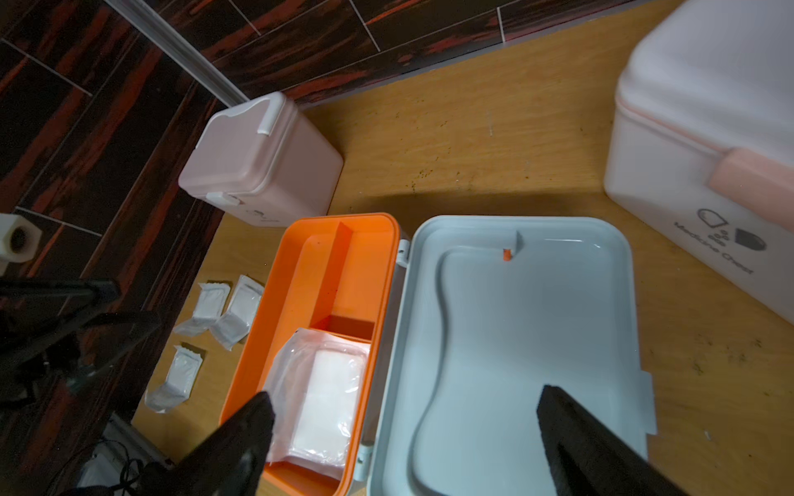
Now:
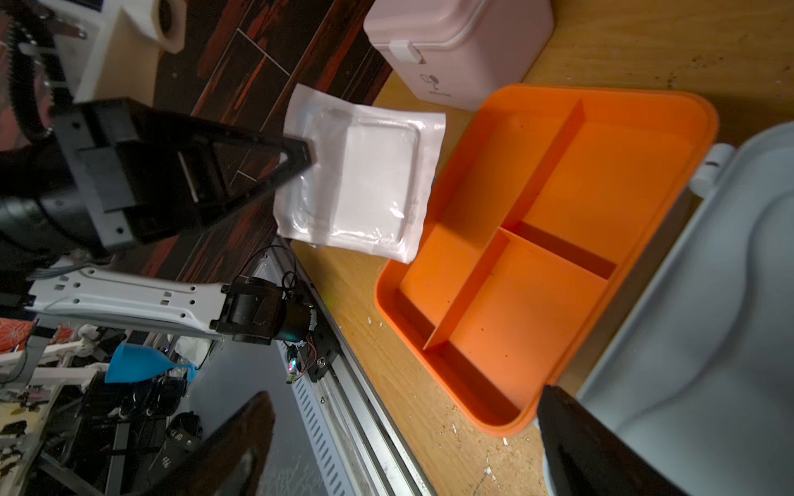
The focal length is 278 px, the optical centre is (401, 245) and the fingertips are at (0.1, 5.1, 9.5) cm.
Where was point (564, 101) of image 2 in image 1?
[332, 224]
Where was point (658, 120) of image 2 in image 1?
[382, 227]
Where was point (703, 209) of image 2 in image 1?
[407, 273]
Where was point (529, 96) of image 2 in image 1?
[312, 224]
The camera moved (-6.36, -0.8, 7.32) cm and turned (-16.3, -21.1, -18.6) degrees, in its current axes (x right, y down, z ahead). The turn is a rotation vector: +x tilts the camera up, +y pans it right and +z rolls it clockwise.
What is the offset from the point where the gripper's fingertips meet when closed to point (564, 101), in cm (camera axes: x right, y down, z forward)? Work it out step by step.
Match in image 1: (332, 224)
Lens distortion: small
With the camera's turn undone = (332, 224) rotated by (16.3, 21.1, 18.6) degrees = (458, 136)
Shift in x = 458 − 564 = -106 px
Pixels from centre = 458 − 401 = 57 px
Depth = (focal length × move right − pixels from centre × move ahead) ÷ shift = (278 × (-6.36) − 57 × 7.32) ÷ (-106) = (-1768.08 − 417.24) ÷ (-106) = -2185.32 ÷ (-106) = 20.6 cm
Right of the camera ≈ 12.0 cm
Down from the camera ≈ -10.0 cm
Offset = (right, down, depth) − fingertips = (12.0, -10.0, 20.6) − (0.1, 5.1, 9.5) = (11.9, -15.1, 11.1) cm
Between the fingers? no
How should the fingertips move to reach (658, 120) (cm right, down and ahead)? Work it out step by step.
Match in image 1: (382, 227)
Lens distortion: small
With the camera's turn undone = (382, 227) rotated by (16.3, 21.1, 18.6) degrees = (510, 153)
Shift in x = 510 − 658 = -148 px
Pixels from centre = 510 − 401 = 109 px
Depth = (focal length × move right − pixels from centre × move ahead) ÷ shift = (278 × (-6.36) − 109 × 7.32) ÷ (-148) = (-1768.08 − 797.88) ÷ (-148) = -2565.96 ÷ (-148) = 17.3 cm
Right of the camera ≈ 16.0 cm
Down from the camera ≈ -7.3 cm
Offset = (right, down, depth) − fingertips = (16.0, -7.3, 17.3) − (0.1, 5.1, 9.5) = (15.9, -12.4, 7.8) cm
Between the fingers? no
